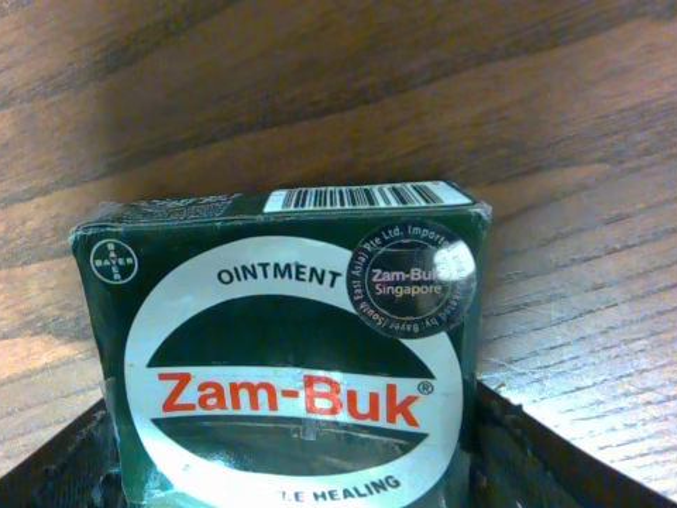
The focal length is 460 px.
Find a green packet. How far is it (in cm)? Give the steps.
Pixel: (284, 301)
Opposite edges: (96, 343), (475, 345)
Apparent size = √((475 − 96)² + (345 − 343)²) = 379 px
Physical size ≈ 6.2 cm
Depth = focal length × physical size / apparent size = 460 × 6.2 / 379 = 7.5 cm
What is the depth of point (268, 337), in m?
0.07
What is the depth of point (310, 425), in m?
0.07
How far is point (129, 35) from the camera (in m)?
0.09
